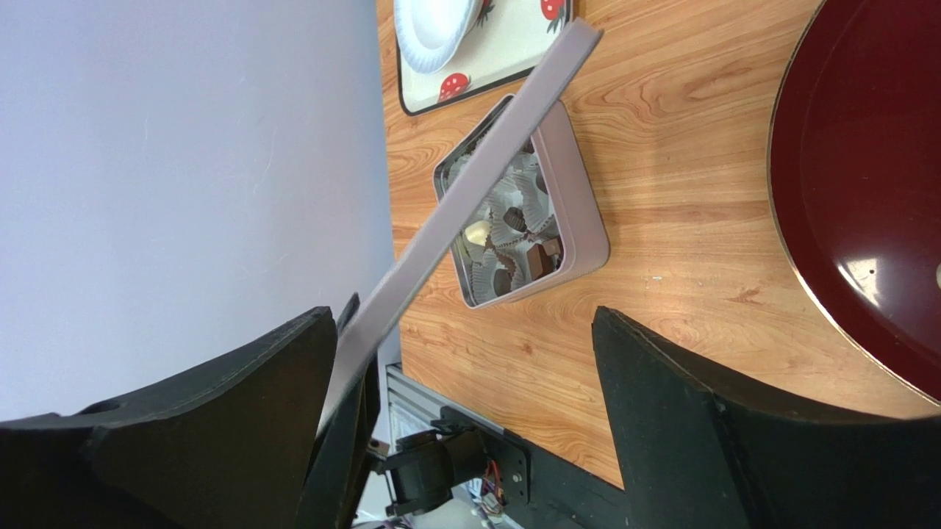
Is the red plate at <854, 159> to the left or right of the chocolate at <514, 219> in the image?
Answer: Right
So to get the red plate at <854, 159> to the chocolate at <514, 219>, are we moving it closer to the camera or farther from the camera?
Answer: Farther
